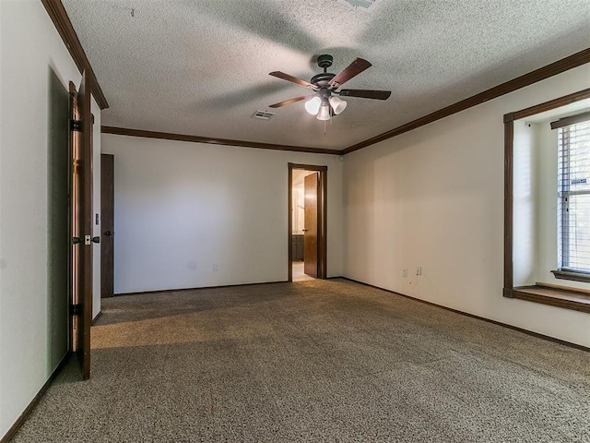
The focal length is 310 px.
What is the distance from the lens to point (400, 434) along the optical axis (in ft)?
5.29

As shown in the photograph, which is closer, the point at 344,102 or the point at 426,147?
the point at 344,102

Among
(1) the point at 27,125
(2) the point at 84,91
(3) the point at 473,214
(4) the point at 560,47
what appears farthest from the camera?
(3) the point at 473,214

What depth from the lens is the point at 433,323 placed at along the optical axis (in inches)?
135

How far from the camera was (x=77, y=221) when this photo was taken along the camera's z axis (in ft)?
8.11

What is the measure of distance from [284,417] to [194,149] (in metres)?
4.53

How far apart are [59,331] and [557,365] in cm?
378

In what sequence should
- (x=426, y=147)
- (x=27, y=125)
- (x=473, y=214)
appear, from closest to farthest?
(x=27, y=125), (x=473, y=214), (x=426, y=147)

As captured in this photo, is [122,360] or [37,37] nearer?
[37,37]

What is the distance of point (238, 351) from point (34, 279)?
60.1 inches

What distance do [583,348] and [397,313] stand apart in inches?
65.5

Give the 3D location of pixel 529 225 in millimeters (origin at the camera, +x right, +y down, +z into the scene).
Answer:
(2487, 44, 3316)

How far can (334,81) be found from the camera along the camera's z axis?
2.64 meters

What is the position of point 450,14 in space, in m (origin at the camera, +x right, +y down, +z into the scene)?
(1.08, -1.43, 2.17)

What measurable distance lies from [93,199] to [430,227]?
13.7ft

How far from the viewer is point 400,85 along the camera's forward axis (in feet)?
10.9

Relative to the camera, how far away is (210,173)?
5.37 m

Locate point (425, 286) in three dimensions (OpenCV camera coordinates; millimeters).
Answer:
(1799, 896, 4316)

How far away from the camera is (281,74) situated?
2.42 m

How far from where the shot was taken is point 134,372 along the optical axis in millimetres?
2268

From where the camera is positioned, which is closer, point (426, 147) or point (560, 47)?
point (560, 47)

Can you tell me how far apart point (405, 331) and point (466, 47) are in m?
2.63

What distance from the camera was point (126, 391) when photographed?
2.01 meters
